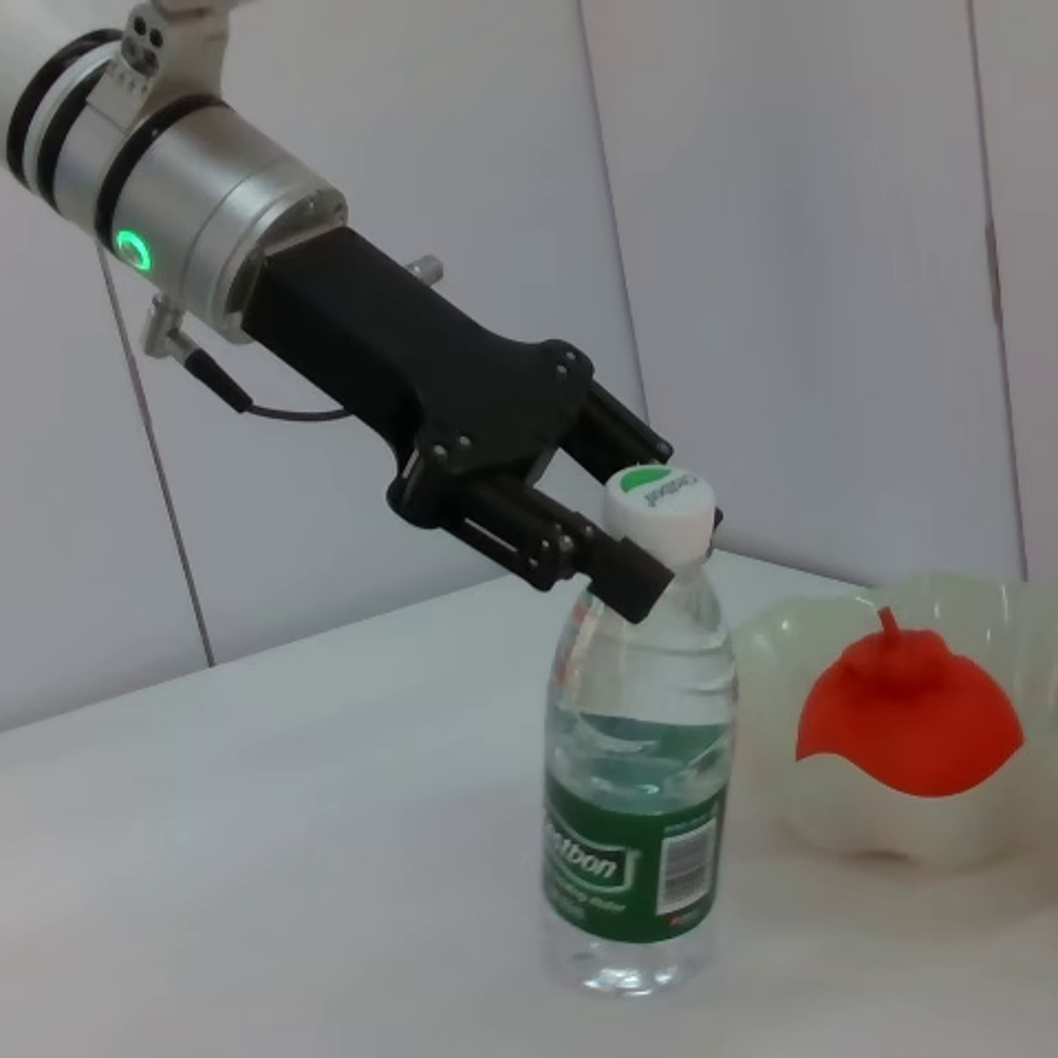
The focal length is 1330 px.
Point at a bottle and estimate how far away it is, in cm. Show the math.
Pixel: (640, 710)
Edge pixels: (547, 729), (732, 734)
Size in the image = √((732 - 547)² + (734 - 729)²) = 185 px
Physical size ≈ 5.6 cm
Distance = focal length × physical size / size in the image = 1330 × 5.6 / 185 = 40.3 cm
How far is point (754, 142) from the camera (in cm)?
80.8
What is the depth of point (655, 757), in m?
0.391
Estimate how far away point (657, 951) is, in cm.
42.4
